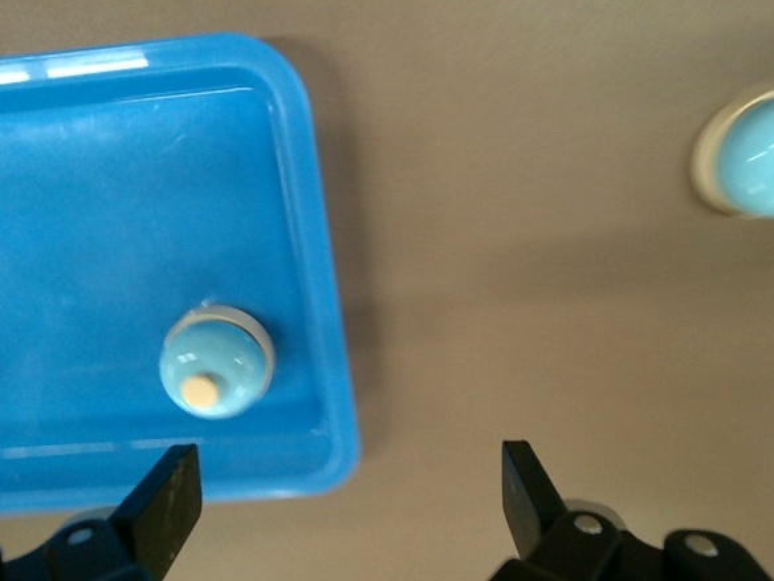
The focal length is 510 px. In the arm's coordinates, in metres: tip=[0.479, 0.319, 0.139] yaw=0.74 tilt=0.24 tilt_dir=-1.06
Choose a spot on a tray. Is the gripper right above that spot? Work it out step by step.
Tray: at (138, 179)
Where the gripper would land: (376, 283)
Gap right in the picture ≈ -0.127 m
Gap up in the picture ≈ 0.062 m
Picture right, in the arm's axes = (cos(yaw), sin(yaw)) = (cos(0.74), sin(0.74)) = (0.738, 0.674)
Picture up, in the arm's axes = (-sin(yaw), cos(yaw)) = (-0.674, 0.738)
Move = gap right × picture right + gap up × picture up = -0.127 × (0.738, 0.674) + 0.062 × (-0.674, 0.738) = (-0.136, -0.040) m
New position = tip + move = (0.479, 0.319) + (-0.136, -0.040) = (0.343, 0.279) m
Distance to move = √((-0.136)² + (-0.040)²) = 0.142 m
Lined up (within 0.02 m)? 0.142 ≥ 0.02, so no
